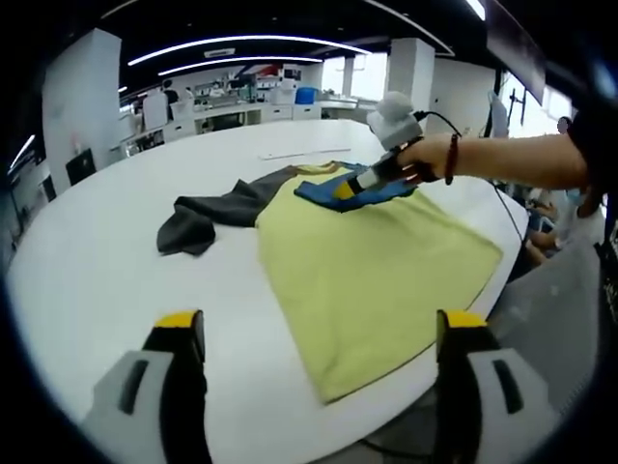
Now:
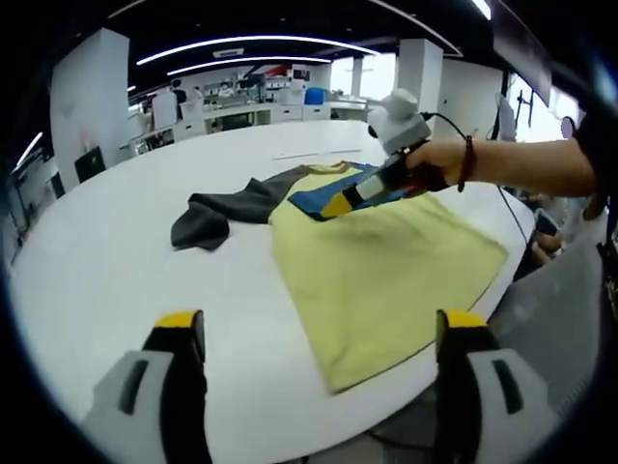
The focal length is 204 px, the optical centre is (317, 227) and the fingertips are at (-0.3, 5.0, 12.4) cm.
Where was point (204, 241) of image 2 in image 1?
[190, 246]
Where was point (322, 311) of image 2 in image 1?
[312, 316]
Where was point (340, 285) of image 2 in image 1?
[330, 288]
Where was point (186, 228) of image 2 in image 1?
[172, 232]
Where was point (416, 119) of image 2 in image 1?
[409, 119]
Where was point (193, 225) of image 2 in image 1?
[179, 229]
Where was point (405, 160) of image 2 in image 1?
[397, 157]
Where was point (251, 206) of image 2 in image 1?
[238, 208]
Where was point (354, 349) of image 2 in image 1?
[348, 354]
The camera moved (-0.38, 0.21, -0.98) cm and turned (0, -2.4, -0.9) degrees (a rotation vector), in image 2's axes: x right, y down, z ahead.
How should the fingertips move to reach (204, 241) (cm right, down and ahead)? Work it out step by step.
Same point in image 1: (190, 246)
Lens distortion: too large to triangulate
Depth ≈ 26.8 cm
Right of the camera ≈ -16.6 cm
Down from the camera ≈ 2.1 cm
From the fingertips = (right, down, depth) - fingertips = (-16.6, 2.1, 26.8) - (-0.3, 5.0, 12.4) = (-16.3, -2.9, 14.4) cm
Would the fingertips close on that exact spot? no
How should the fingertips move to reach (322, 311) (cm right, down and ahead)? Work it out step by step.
Same point in image 1: (312, 316)
Lens distortion: small
Corrected for the turn = (312, 316) rotated by (0, 2.4, 0.9) degrees = (319, 316)
Parallax in y = 316 - 311 = 5 px, too small to triangulate
Depth ≈ 19.7 cm
Right of the camera ≈ 0.5 cm
Down from the camera ≈ 8.6 cm
From the fingertips = (right, down, depth) - fingertips = (0.5, 8.6, 19.7) - (-0.3, 5.0, 12.4) = (0.8, 3.6, 7.3) cm
Would the fingertips close on that exact spot? no
